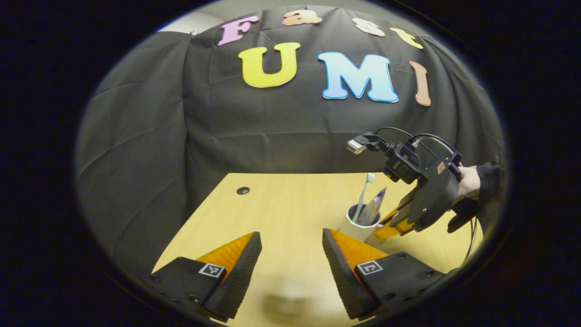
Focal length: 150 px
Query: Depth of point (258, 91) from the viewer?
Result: 65.5 centimetres.
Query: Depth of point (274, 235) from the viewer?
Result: 39.4 centimetres.
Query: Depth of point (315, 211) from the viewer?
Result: 49.1 centimetres.
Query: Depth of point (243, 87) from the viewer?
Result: 64.9 centimetres.
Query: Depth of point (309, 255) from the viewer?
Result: 32.1 centimetres.
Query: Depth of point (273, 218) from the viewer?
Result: 47.0 centimetres.
